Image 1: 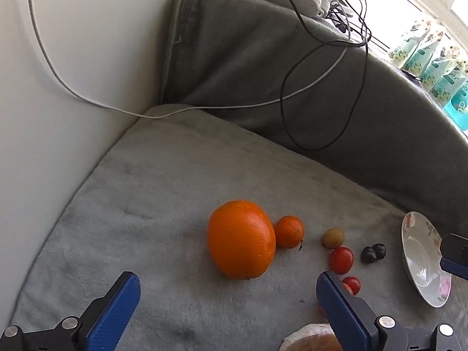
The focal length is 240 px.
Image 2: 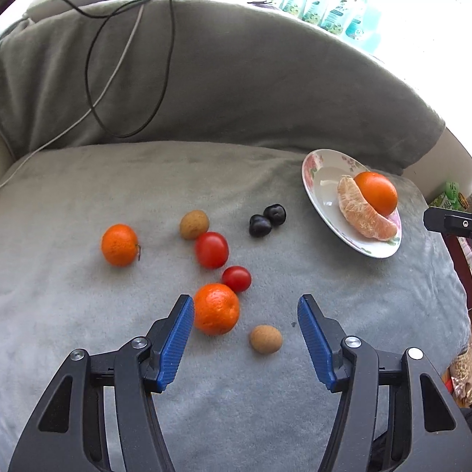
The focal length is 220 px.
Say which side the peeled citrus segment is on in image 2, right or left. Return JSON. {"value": "right"}
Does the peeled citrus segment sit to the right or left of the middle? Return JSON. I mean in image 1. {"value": "right"}
